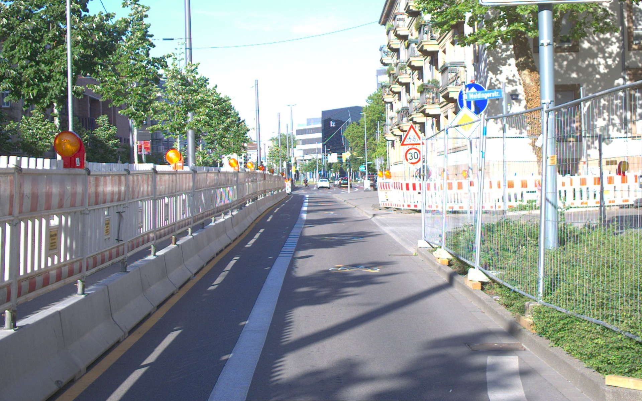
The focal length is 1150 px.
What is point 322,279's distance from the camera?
54.6ft

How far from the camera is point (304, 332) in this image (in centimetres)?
1128

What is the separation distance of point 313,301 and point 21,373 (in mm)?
6816

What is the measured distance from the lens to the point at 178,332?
11.1m

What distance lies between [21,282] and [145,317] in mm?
4167

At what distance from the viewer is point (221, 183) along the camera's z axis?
2126 centimetres

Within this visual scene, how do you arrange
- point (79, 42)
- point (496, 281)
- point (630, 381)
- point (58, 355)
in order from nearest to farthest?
point (630, 381)
point (58, 355)
point (496, 281)
point (79, 42)

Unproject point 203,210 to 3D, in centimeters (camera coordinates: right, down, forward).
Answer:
(-188, 22, 1871)

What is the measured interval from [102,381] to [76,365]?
28 centimetres

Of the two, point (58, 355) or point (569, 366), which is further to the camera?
point (569, 366)

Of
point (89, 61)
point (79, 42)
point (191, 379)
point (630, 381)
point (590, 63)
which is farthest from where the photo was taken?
point (590, 63)

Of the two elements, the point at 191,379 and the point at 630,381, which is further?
the point at 191,379

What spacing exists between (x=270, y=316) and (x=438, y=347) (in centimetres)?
268

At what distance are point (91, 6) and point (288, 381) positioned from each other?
15.9m

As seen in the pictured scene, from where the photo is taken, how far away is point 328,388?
27.7ft

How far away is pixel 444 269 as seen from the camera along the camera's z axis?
17.9 metres

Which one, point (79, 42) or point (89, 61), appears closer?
point (79, 42)

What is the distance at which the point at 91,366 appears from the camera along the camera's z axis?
8.78 metres

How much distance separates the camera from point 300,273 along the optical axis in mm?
17510

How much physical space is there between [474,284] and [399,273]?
126 inches

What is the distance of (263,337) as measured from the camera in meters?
11.0

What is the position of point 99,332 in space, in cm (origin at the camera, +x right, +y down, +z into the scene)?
(-183, 113, 955)

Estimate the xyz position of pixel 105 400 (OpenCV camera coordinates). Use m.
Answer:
(-1.47, 1.40, 7.89)
